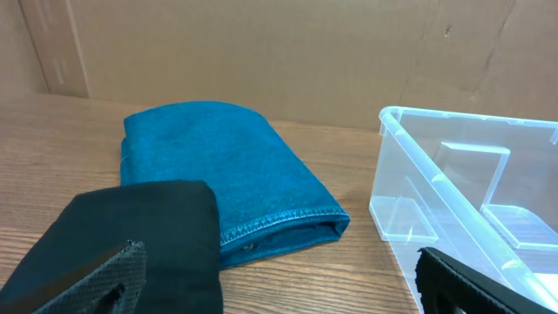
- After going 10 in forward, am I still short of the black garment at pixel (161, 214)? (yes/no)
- No.
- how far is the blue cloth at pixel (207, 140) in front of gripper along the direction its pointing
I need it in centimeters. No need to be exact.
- Still 29 cm.
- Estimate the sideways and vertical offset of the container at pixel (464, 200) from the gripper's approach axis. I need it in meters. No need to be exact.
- To line the gripper up with the container at pixel (464, 200) in its own frame, it should move 0.13 m to the right and 0.04 m down.
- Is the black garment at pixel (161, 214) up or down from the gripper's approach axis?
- Move down.
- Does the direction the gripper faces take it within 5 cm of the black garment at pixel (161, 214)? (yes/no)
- No.
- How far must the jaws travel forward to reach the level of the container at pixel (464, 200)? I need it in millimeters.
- I'd say 90 mm.
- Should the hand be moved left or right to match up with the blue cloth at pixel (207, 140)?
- The answer is left.
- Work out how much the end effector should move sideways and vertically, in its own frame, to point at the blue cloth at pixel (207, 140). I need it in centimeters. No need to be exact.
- Shift 10 cm to the left and 8 cm down.
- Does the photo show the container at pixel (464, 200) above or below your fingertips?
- The container at pixel (464, 200) appears above the fingertips in the photo.
